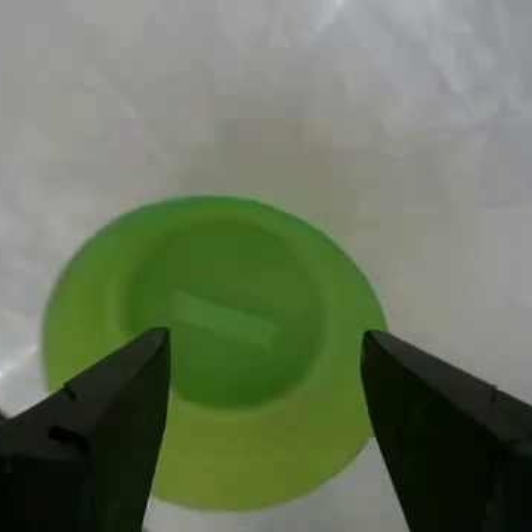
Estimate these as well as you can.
Which direction and how far sideways to align the fingertips with the small bright green bowl at (212, 333)?
Answer: 1.2 cm left.
What's the along-axis gap between the gripper tips and the small bright green bowl at (212, 333)?
A. 9.7 cm
B. 2.3 cm
C. 4.7 cm
D. 19.9 cm
Answer: A
